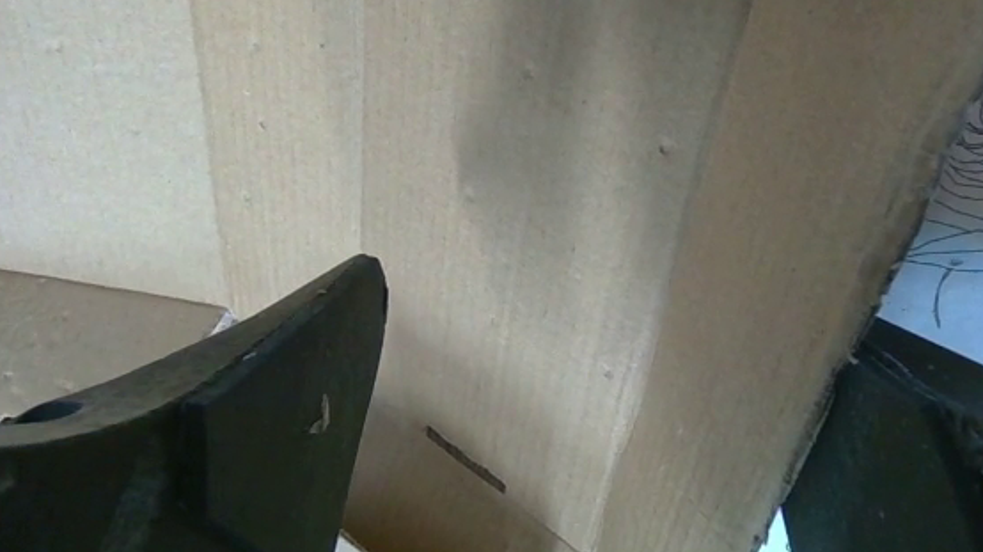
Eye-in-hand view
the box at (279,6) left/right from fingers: 2.6 inches to the left.
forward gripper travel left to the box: 2.5 inches.
